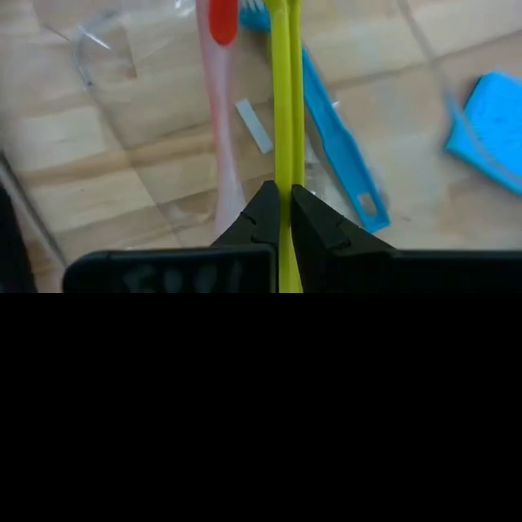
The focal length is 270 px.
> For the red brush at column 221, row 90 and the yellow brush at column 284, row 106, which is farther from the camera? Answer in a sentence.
The red brush, it's more distant.
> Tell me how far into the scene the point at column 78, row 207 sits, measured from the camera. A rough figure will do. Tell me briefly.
Looks like 18 cm.
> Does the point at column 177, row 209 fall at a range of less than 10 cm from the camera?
Nope.
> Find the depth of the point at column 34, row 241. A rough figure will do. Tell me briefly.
Maybe 18 cm.
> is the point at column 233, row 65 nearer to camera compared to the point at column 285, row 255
Nope.
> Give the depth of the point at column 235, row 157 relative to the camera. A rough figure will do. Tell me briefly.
About 19 cm from the camera.
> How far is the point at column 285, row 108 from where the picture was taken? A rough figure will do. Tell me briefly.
Looks like 10 cm.
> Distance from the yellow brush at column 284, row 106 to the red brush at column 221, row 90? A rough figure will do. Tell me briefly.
Best guess: 9 cm.
